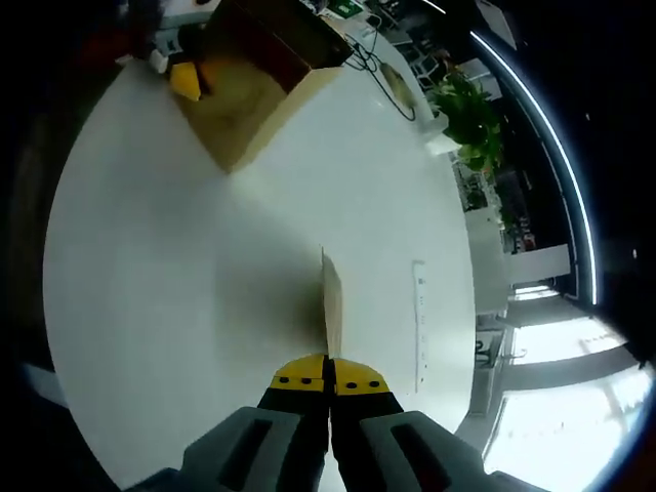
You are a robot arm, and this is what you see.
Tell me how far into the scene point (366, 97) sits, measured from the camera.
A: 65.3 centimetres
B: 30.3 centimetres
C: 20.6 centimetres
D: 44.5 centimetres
D
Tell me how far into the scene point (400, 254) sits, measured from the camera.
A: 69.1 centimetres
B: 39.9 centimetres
B
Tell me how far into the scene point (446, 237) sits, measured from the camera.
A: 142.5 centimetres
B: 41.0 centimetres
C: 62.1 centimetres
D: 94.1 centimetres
C
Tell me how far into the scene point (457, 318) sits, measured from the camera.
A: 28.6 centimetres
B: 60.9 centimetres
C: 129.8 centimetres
B
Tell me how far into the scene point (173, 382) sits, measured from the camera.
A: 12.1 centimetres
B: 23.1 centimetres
A
